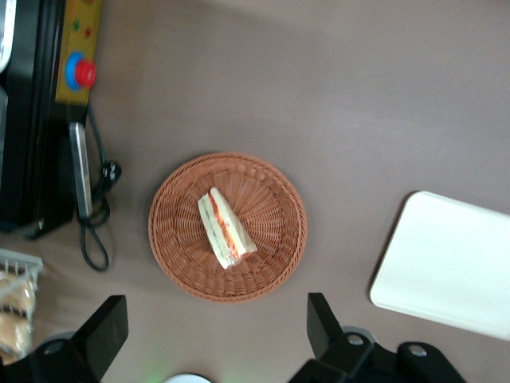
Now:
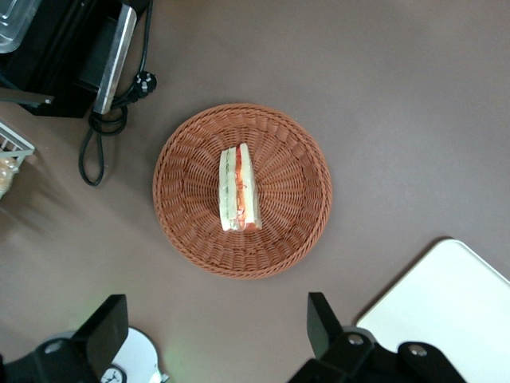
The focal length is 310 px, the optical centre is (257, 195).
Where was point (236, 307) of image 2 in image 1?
[265, 321]
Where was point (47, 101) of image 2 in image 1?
[40, 224]
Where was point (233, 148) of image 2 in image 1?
[206, 195]
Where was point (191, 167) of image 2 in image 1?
[178, 224]
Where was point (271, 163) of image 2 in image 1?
[242, 194]
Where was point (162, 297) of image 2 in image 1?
[200, 338]
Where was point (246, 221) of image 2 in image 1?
[239, 253]
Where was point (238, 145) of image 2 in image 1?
[209, 191]
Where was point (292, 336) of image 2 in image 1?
hidden
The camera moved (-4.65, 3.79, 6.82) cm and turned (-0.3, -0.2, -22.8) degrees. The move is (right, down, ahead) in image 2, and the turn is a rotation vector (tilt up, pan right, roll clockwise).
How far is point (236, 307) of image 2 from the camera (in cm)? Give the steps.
In image 1: (265, 321)
Lens distortion: small
With the camera's turn undone = (265, 321) rotated by (0.3, 0.2, 22.8) degrees = (217, 313)
Parallax in x = 217 - 236 = -19 px
Pixels from centre = 217 - 257 = -40 px
Depth = (focal length * move right - pixels from centre * move ahead) / parallax = (310 * (-4.65) - (-40) * 6.82) / (-19) = (-1441.5 - (-272.8)) / (-19) = -1168.7 / (-19) = 61.5 cm
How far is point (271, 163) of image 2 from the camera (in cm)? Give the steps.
In image 1: (242, 194)
Lens distortion: small
With the camera's turn undone = (242, 194) rotated by (0.3, 0.2, 22.8) degrees = (245, 187)
Parallax in x = 245 - 271 = -26 px
Pixels from centre = 245 - 257 = -12 px
Depth = (focal length * move right - pixels from centre * move ahead) / parallax = (310 * (-4.65) - (-12) * 6.82) / (-26) = (-1441.5 - (-81.84)) / (-26) = -1359.66 / (-26) = 52.3 cm
